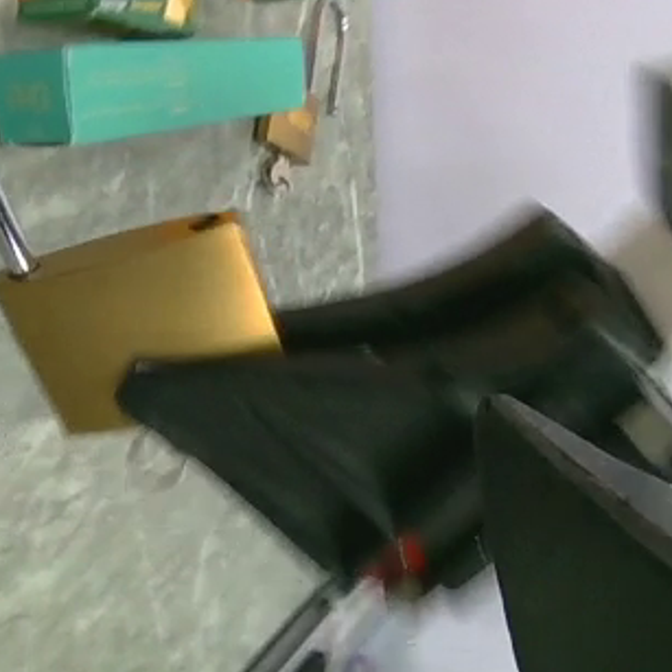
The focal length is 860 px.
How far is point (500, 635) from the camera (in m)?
0.82
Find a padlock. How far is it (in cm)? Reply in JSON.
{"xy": [136, 311], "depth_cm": 21.3}
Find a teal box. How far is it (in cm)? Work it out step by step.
Pixel: (147, 88)
Opposite edges: (141, 42), (153, 133)
Apparent span = sqrt((153 - 141)^2 + (133 - 42)^2) = 92 px
Actual span ≈ 4.0 cm
Distance = focal length * actual span / apparent span = 860 * 4.0 / 92 = 37.4 cm
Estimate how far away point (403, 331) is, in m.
0.22
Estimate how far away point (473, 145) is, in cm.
68.6
